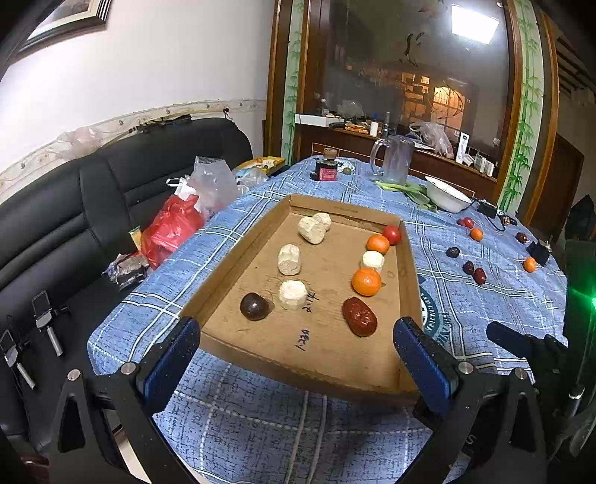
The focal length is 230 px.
### By how much does the camera's distance to the surface at (322, 83) exceed its distance to the surface at (345, 66), in cm? A rough figure will do.
16

### Could you estimate how far the surface at (355, 189) is from the camera, in cm? A rough figure will do.
53

### dist the surface at (322, 83) to the surface at (280, 141), in cm? A rough figure will do.
54

### Could you check which is nearer to the camera, the surface at (280, 141) or the surface at (250, 163)?
surface at (250, 163)

### Report the depth value at the surface at (130, 263). In cm, please. A rough figure will do.
68

### Let me know the depth of the surface at (286, 278). In cm, please. A rough figure will do.
27

### What is the true 3D distance from the surface at (345, 66) to the surface at (286, 278), in cm? A rough figure will do.
146

### How far from the surface at (250, 163) is the surface at (130, 263), in cm? A rough figure will do.
90

